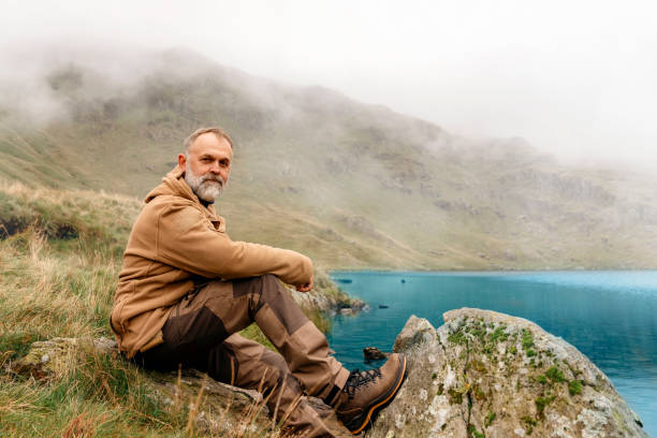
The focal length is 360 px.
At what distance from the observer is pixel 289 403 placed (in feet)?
12.7

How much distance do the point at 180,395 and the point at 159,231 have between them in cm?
179

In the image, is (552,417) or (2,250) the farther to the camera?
(2,250)

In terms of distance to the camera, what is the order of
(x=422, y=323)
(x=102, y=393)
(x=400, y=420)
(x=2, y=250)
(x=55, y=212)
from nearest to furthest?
(x=102, y=393)
(x=400, y=420)
(x=422, y=323)
(x=2, y=250)
(x=55, y=212)

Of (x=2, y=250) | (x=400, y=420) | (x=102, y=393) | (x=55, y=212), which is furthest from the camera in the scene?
(x=55, y=212)

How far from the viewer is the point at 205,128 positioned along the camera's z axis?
4.25m

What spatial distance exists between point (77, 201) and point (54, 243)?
162 inches

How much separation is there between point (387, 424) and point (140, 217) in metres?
3.69

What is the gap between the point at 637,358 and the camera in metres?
23.7

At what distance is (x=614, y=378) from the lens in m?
19.5

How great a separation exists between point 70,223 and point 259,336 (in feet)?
29.6

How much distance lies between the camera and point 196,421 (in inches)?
143

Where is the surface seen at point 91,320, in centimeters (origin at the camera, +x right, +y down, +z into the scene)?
(-374, 160, 573)

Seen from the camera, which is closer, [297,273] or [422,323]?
[297,273]

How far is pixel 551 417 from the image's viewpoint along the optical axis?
150 inches

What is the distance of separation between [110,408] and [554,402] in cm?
445

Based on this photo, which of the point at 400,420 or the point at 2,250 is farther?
the point at 2,250

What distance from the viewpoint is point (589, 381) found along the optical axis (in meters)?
3.86

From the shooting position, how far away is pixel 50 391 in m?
3.23

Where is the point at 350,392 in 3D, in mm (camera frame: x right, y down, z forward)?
(240, 1891, 3963)

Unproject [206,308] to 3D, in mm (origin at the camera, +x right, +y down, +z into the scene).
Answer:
(-1205, 886, 3592)

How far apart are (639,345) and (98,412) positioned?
35781mm

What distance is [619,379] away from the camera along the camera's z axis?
1934 centimetres
